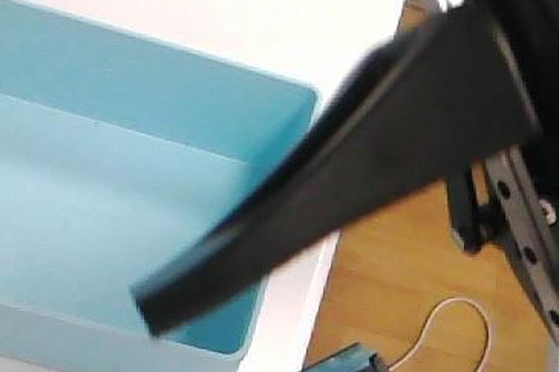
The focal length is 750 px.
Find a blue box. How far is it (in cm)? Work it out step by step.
Location: (60, 149)
Opposite edges: (12, 357), (103, 28)
Apparent size = √((103 − 12)² + (357 − 28)²) = 341 px
Actual size ≈ 24.9 cm
Distance = focal length × actual size ÷ apparent size = 750 × 24.9 ÷ 341 = 54.8 cm
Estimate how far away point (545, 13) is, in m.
0.15
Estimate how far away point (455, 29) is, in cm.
14.8
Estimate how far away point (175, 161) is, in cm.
62.5
